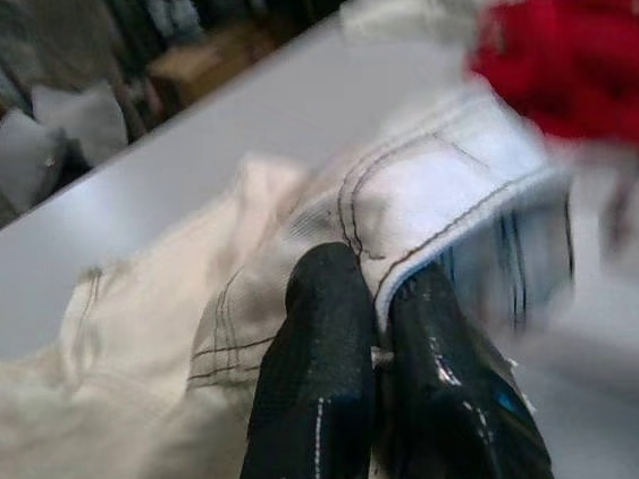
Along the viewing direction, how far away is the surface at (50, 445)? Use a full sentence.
Relative to the camera, the surface at (50, 445) sits at a depth of 31.0cm.

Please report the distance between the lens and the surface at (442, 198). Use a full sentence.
Relative to the camera, the surface at (442, 198) sits at a depth of 8.7cm.

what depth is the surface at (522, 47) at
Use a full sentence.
The surface at (522, 47) has a depth from the camera of 47.2cm.

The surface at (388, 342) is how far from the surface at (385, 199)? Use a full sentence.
The actual distance between the surface at (385, 199) and the surface at (388, 342) is close to 3.0cm.

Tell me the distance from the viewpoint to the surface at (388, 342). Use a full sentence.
Measured from the camera, the surface at (388, 342) is 6.9cm away.

